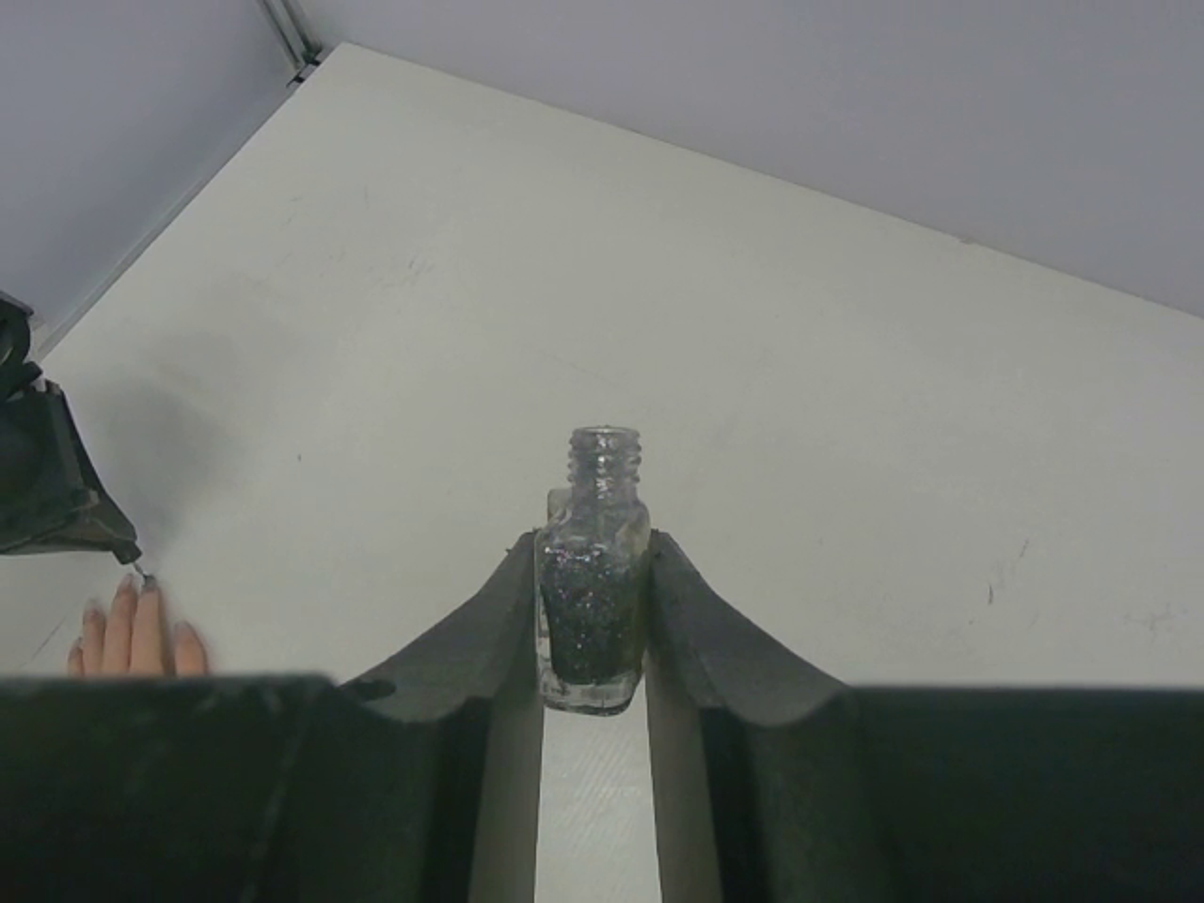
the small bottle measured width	1.8 centimeters
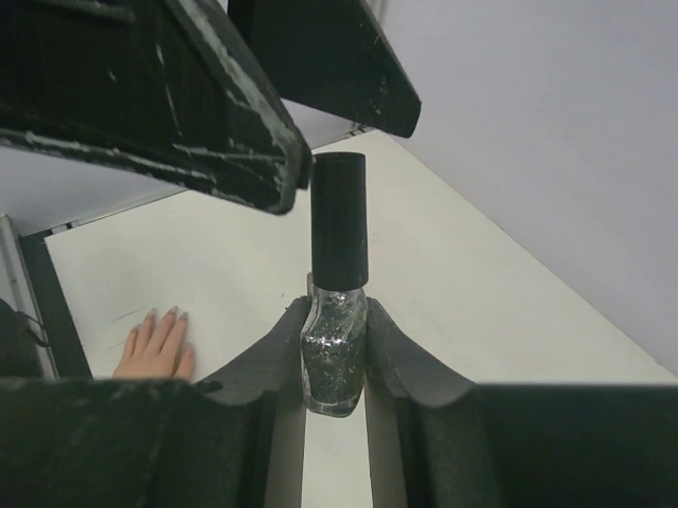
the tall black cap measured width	1.5 centimeters
